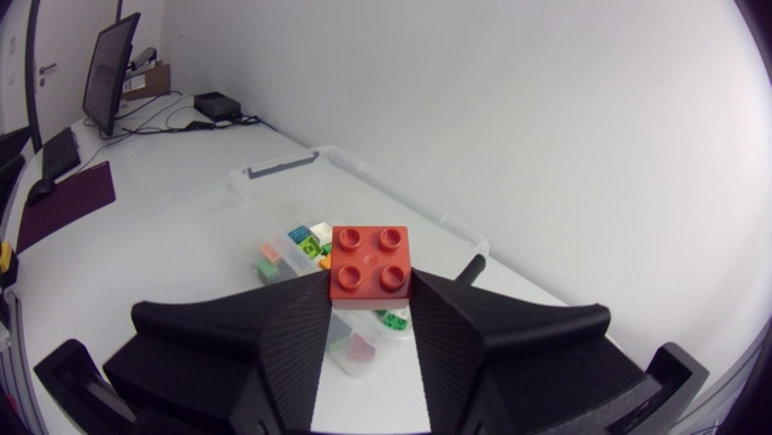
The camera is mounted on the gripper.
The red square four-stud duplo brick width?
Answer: Looks like 30 millimeters.
